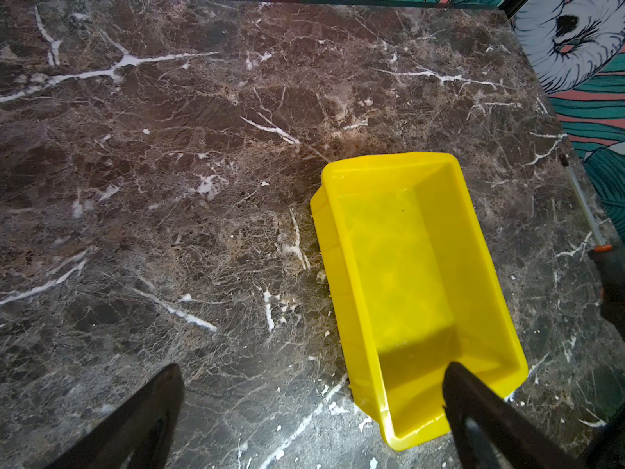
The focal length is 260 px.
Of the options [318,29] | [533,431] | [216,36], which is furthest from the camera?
[318,29]

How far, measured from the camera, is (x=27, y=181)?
24.3 centimetres

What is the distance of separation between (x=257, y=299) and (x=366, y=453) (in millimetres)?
192

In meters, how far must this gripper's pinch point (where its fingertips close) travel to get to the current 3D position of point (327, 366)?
0.215

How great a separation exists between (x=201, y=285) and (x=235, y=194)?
10.1 cm

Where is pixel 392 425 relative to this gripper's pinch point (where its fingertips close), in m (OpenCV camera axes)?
(0.067, 0.099, 0.126)

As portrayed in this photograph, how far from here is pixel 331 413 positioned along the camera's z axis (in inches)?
11.10

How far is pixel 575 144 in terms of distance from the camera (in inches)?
23.00

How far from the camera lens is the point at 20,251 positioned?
0.231m

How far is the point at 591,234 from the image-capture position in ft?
1.645

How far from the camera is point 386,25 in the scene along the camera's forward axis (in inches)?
17.66

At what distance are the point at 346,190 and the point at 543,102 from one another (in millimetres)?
550

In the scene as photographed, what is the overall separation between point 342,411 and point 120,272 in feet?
0.855

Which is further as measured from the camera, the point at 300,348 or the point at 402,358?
the point at 402,358

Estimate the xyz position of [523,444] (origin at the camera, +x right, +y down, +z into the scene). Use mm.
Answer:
(50, 47, 64)

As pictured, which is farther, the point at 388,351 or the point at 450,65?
the point at 450,65

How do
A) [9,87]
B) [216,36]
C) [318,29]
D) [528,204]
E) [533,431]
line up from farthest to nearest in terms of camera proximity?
[528,204], [318,29], [216,36], [9,87], [533,431]

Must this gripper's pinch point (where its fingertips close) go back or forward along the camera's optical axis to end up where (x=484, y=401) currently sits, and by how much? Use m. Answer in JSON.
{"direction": "back", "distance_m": 0.019}

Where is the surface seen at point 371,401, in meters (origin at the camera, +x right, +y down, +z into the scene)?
(0.054, 0.145, 0.247)

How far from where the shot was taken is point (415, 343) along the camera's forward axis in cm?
32.5

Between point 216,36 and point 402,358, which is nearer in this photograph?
point 402,358

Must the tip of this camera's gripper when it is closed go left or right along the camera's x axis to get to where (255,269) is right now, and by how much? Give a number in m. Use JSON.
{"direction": "left", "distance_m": 0.063}

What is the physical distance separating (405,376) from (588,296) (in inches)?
15.80

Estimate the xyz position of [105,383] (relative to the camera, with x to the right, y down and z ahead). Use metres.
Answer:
(-0.179, 0.121, 0.230)

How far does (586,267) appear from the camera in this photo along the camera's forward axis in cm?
47.3

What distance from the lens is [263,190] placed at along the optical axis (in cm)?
31.4

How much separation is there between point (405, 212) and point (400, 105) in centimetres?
17.4
